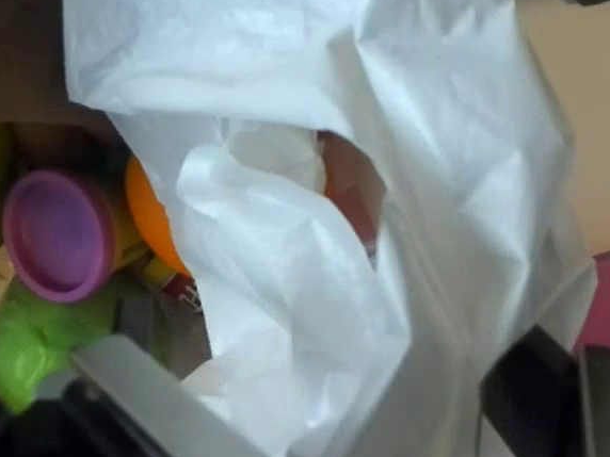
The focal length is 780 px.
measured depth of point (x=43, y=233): 28 cm
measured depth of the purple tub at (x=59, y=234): 28 cm
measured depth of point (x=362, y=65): 16 cm
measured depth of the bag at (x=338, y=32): 16 cm
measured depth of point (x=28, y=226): 28 cm
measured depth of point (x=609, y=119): 34 cm
